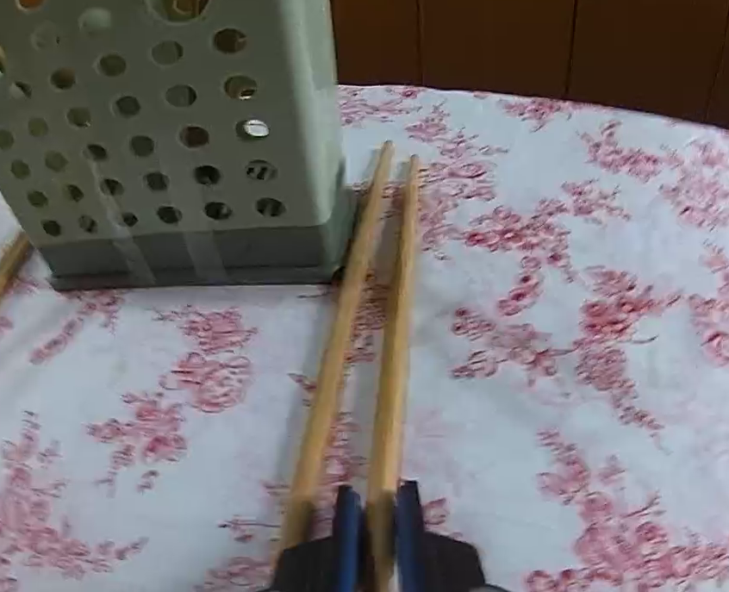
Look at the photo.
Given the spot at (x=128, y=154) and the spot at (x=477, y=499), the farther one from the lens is the spot at (x=128, y=154).
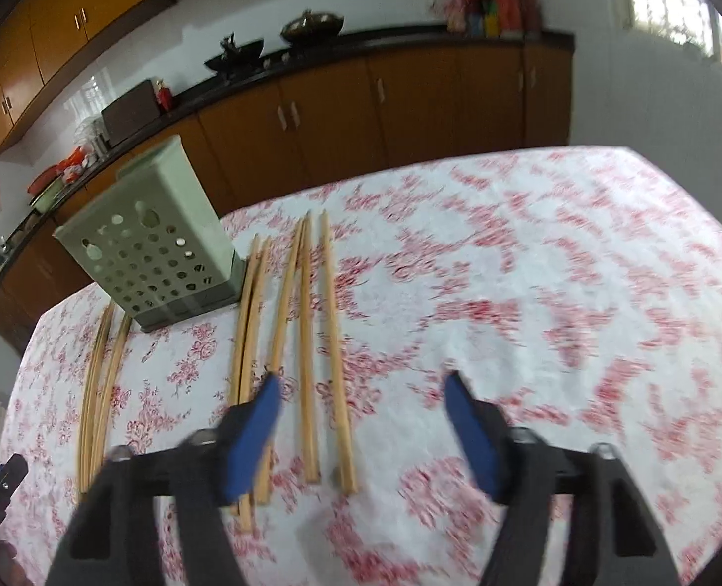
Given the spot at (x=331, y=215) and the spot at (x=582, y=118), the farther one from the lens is the spot at (x=582, y=118).
